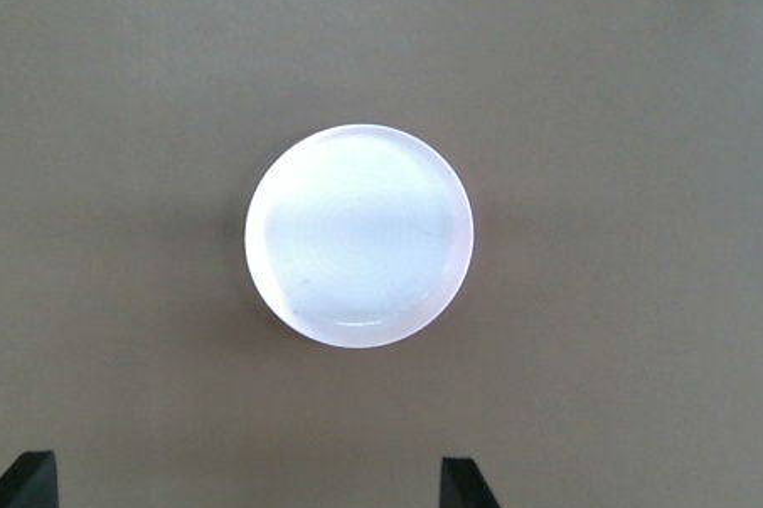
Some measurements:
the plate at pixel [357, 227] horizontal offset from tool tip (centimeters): right: 6.5
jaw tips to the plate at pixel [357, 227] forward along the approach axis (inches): 15.1
